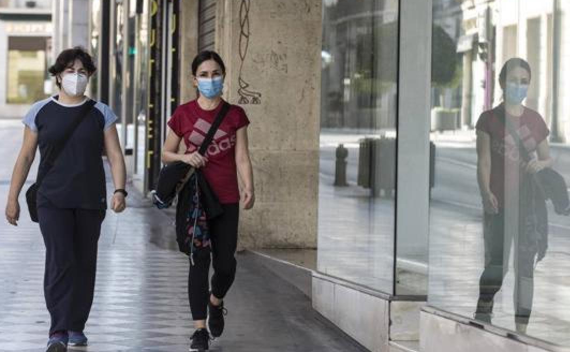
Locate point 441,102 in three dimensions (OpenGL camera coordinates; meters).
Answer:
(0.83, 0.39, -8.23)

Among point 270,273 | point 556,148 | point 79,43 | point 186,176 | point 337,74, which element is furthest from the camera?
point 79,43

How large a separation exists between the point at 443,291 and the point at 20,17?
227 ft

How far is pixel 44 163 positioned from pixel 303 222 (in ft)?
20.6

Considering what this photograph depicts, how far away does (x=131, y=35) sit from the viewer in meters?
27.9

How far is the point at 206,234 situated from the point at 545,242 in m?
2.82

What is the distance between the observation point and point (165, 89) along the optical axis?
917 inches

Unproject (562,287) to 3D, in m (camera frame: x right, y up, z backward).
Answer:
(1.14, -0.46, -6.39)

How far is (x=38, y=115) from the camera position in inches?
354

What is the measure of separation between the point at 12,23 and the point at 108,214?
57.6 meters

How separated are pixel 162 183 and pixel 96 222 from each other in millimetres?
494

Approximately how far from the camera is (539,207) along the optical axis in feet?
21.9

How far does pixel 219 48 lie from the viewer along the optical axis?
15.8 meters

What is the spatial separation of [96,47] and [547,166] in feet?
117

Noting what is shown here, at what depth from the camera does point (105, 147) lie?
30.2 ft

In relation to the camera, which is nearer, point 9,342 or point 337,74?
point 9,342

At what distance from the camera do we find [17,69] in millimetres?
75694

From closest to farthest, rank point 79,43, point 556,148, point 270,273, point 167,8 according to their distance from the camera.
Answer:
1. point 556,148
2. point 270,273
3. point 167,8
4. point 79,43

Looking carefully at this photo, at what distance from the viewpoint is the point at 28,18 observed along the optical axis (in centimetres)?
7538

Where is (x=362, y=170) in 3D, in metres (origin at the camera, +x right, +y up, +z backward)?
(0.50, 0.03, -10.14)

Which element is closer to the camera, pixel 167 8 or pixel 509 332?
pixel 509 332

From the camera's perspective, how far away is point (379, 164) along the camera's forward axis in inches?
382

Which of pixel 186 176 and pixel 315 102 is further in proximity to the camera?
pixel 315 102
